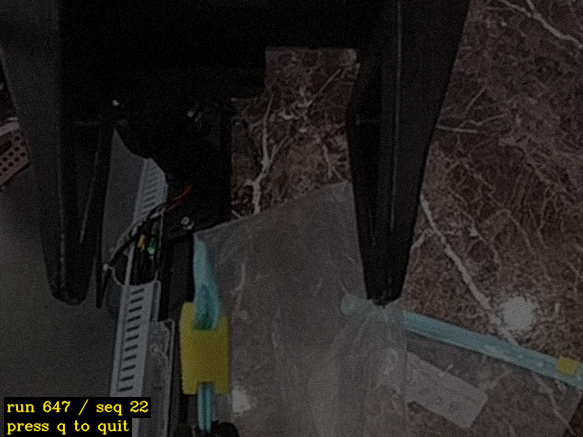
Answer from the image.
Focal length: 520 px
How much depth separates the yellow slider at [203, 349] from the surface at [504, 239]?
Estimated 27.9 cm.
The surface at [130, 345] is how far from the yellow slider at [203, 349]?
About 40.8 cm, straight-line.
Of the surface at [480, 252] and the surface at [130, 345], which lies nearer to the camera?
That would be the surface at [480, 252].
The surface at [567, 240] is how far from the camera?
It's about 35.8 cm away.
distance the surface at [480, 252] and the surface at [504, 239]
The distance is about 2.2 cm.
